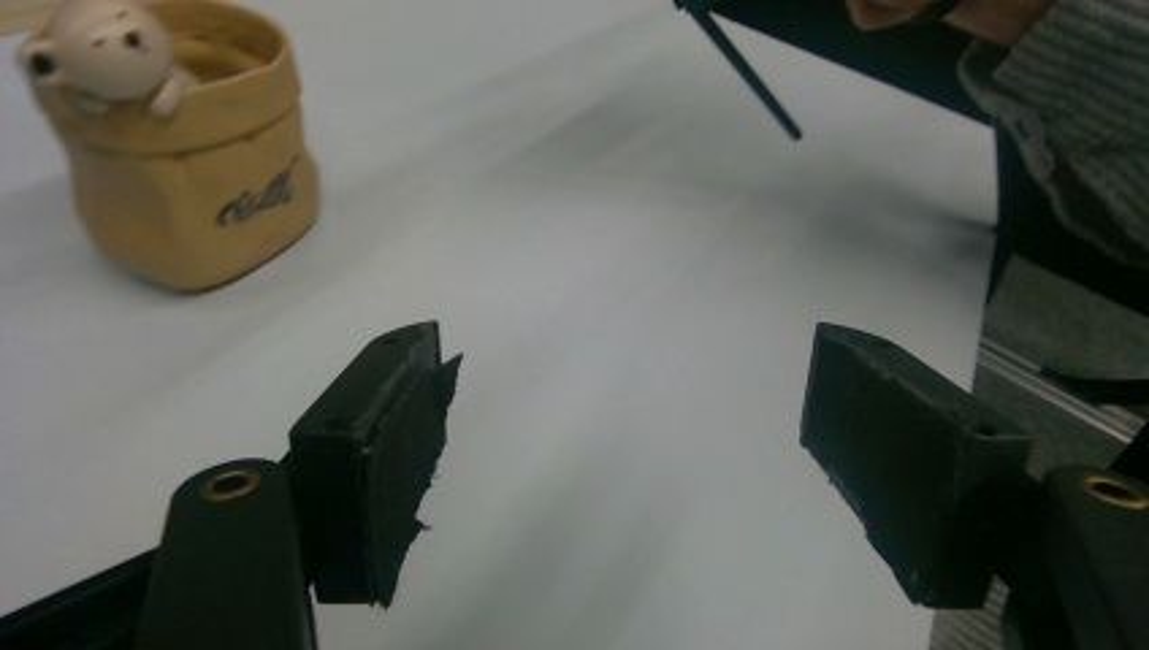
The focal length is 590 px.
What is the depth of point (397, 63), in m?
0.365
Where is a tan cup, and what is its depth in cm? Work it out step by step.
Location: (193, 182)
Endpoints: (75, 186), (296, 105)
Size in pixels = √((296 - 75)² + (186 - 105)²) = 235 px
True size ≈ 7.8 cm
Depth = focal length × true size / size in pixels = 590 × 7.8 / 235 = 19.6 cm
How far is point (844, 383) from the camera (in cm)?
9.2
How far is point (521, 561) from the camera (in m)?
0.183
